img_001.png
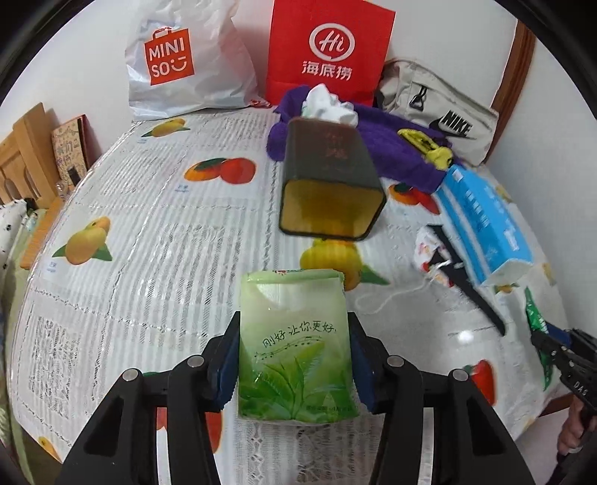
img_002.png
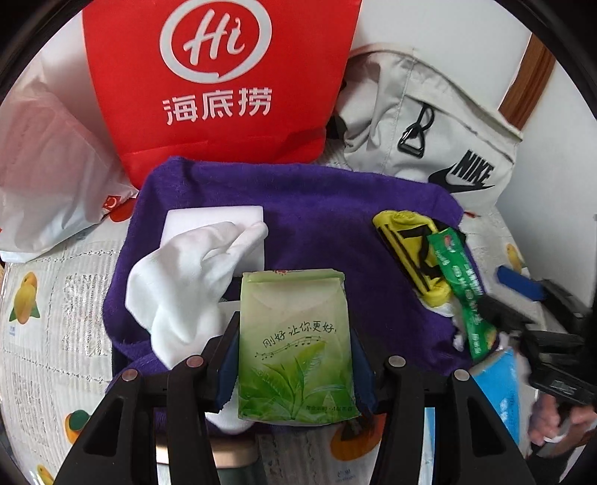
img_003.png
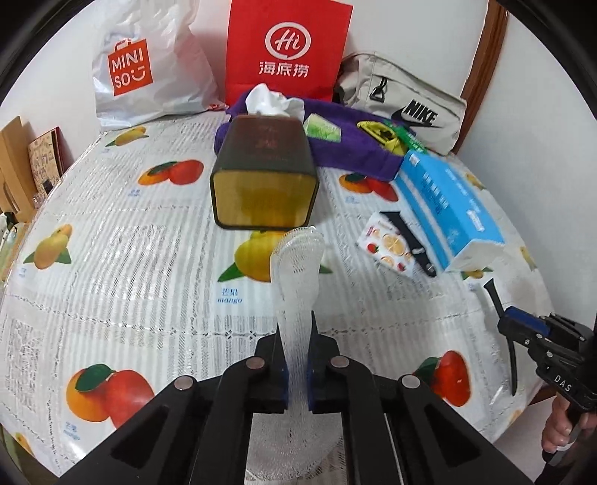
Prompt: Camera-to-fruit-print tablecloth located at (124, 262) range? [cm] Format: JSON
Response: {"estimate_cm": 15.5}

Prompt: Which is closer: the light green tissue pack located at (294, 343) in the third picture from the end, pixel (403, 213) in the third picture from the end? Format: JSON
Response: {"estimate": "light green tissue pack located at (294, 343) in the third picture from the end"}

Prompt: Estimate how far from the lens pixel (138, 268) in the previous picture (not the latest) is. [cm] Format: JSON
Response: {"estimate_cm": 9.5}

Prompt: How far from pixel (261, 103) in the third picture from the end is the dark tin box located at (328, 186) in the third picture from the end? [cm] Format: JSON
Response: {"estimate_cm": 35.1}

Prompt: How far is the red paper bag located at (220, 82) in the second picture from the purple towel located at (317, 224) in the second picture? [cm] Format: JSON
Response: {"estimate_cm": 15.8}

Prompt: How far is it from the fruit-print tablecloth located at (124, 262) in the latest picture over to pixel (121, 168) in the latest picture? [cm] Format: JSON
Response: {"estimate_cm": 17.1}

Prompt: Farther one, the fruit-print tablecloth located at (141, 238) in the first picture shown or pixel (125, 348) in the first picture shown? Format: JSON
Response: {"estimate": "fruit-print tablecloth located at (141, 238) in the first picture shown"}

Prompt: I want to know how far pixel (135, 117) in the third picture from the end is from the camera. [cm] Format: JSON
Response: {"estimate_cm": 31.0}

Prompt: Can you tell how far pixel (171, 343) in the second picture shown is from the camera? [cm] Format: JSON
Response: {"estimate_cm": 10.0}

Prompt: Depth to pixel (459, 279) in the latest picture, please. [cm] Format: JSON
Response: {"estimate_cm": 20.5}

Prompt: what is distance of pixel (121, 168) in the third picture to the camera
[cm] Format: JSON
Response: {"estimate_cm": 22.6}

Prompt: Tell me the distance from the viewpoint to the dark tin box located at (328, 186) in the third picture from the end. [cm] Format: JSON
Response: {"estimate_cm": 15.5}

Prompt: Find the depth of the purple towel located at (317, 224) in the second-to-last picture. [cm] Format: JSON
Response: {"estimate_cm": 21.7}

